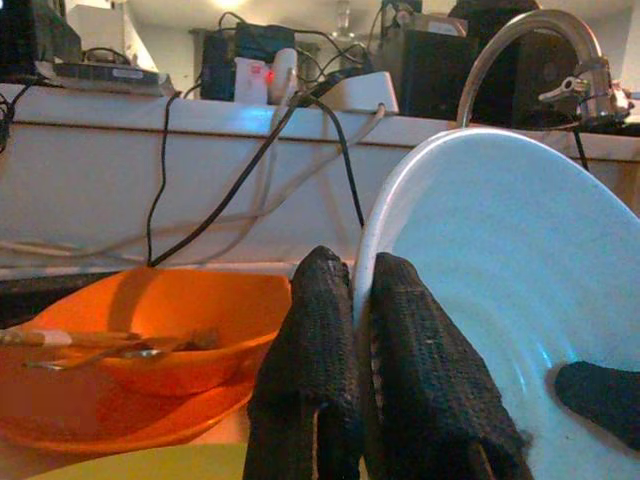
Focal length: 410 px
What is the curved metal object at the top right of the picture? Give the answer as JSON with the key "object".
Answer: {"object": "faucet"}
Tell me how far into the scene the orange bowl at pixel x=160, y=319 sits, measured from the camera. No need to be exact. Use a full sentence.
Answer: The distance between the camera and the orange bowl at pixel x=160, y=319 comes out to 36 centimeters.
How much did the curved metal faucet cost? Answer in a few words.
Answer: Can't tell from the photo.
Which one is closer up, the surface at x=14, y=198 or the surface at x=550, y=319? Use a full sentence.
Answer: The surface at x=14, y=198 and the surface at x=550, y=319 differ in depth, and the closer of them is the surface at x=550, y=319.
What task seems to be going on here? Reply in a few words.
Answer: Handling dishes at a sink.
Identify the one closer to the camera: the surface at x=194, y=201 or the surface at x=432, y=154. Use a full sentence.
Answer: Looking at the surface at x=194, y=201 and the surface at x=432, y=154, what sits nearer the lens is the surface at x=432, y=154.
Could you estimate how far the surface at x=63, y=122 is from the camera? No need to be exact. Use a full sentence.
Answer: The distance from the camera to the surface at x=63, y=122 is 42 centimeters.
